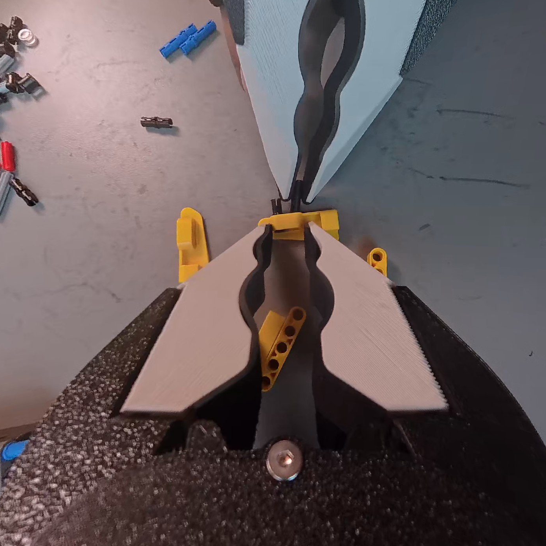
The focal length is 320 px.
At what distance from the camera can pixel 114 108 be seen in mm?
176

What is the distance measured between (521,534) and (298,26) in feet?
0.446

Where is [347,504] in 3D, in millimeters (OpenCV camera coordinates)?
(11, 34, 48)

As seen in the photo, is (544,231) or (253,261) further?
(544,231)

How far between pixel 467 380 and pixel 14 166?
224 millimetres

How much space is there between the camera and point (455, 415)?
0.062 m

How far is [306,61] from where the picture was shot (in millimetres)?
165

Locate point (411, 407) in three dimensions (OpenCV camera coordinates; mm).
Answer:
(28, 27, 64)

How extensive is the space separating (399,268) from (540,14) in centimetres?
16.2

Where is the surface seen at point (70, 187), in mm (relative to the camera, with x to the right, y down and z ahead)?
(-105, -46, 172)

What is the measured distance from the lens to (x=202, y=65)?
174mm

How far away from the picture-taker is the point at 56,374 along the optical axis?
159 millimetres

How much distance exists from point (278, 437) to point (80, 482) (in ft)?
0.334

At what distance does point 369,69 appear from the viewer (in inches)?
4.42

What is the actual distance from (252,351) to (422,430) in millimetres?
39

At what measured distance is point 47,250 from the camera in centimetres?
16.8

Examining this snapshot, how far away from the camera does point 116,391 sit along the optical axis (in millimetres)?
70

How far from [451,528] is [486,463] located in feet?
0.052

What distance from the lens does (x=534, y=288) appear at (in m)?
0.139
